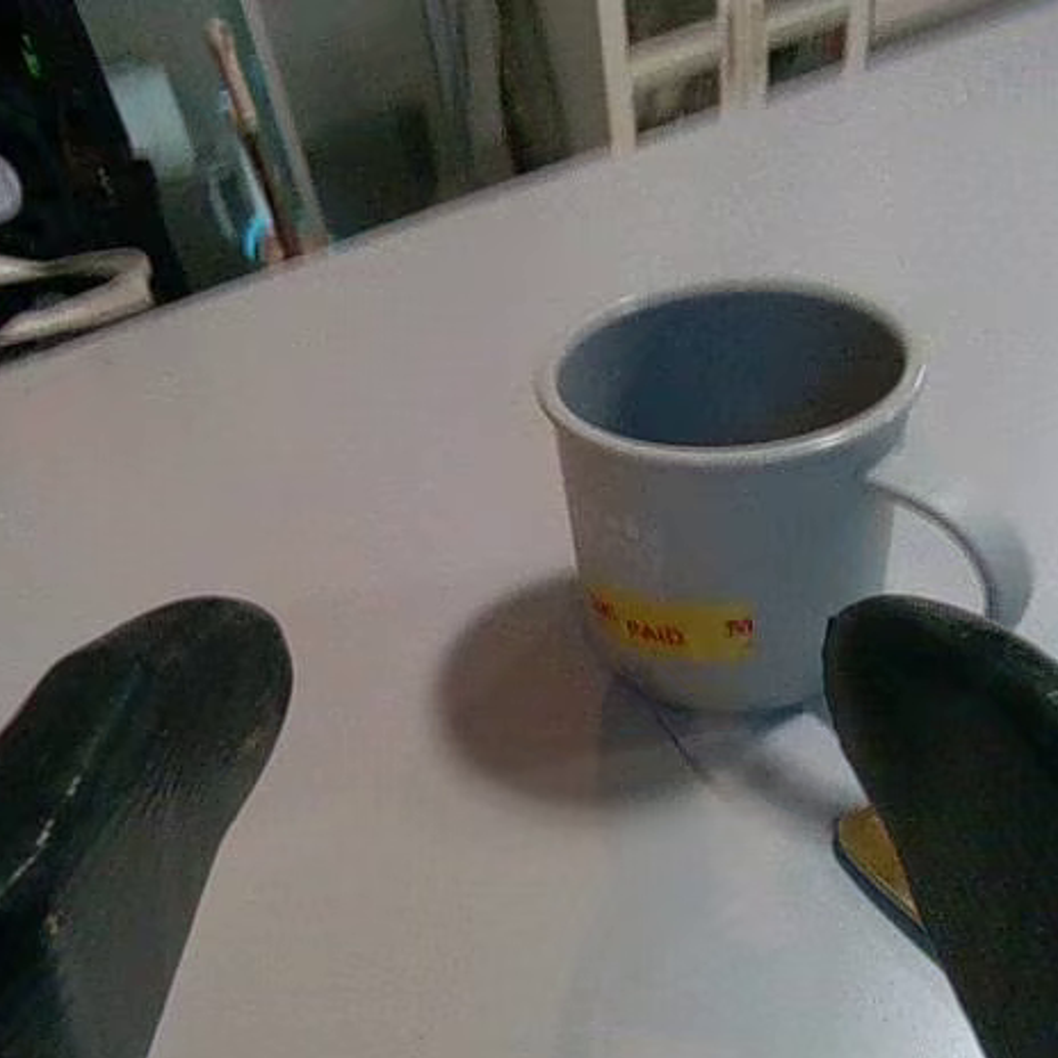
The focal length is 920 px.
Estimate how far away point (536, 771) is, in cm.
21.4
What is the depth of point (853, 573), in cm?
18.9
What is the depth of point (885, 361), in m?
0.199
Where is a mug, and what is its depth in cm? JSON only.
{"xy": [739, 486], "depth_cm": 17.5}
